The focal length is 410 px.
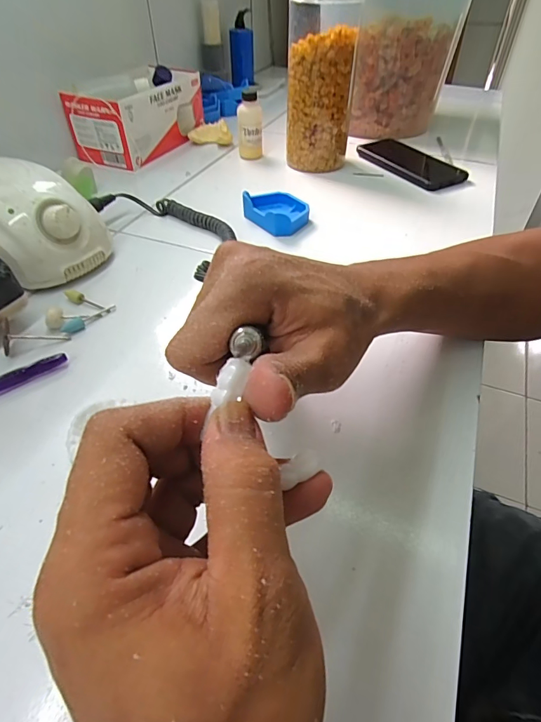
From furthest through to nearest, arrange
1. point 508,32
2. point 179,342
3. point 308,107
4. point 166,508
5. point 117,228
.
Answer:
point 508,32, point 308,107, point 117,228, point 179,342, point 166,508

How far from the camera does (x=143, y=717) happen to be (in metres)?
0.096

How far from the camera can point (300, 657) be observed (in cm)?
11.2

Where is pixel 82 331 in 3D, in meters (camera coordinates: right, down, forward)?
(-0.160, -0.025, 0.351)

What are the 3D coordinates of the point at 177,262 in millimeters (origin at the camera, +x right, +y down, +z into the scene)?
(-97, -103, 430)

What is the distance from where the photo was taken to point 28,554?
22.3 centimetres

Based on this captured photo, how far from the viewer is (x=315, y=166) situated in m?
0.590

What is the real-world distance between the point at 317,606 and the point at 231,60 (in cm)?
104.0

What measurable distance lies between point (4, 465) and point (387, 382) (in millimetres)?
271

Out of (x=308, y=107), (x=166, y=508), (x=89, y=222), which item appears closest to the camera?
(x=166, y=508)

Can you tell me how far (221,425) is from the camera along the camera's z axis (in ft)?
0.464

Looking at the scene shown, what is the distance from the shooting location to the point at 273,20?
103.6cm

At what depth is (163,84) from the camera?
0.608 m

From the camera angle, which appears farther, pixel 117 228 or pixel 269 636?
pixel 117 228

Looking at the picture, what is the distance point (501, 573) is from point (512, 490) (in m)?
0.830

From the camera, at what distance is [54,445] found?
0.892 ft

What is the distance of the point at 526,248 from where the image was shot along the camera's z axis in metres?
0.301

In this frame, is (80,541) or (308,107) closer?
(80,541)

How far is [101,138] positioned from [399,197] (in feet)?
1.397

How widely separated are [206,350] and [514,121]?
1516mm

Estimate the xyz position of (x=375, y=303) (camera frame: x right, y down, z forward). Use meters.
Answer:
(0.058, -0.031, 0.225)

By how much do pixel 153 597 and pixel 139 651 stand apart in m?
0.014

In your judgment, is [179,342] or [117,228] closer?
[179,342]
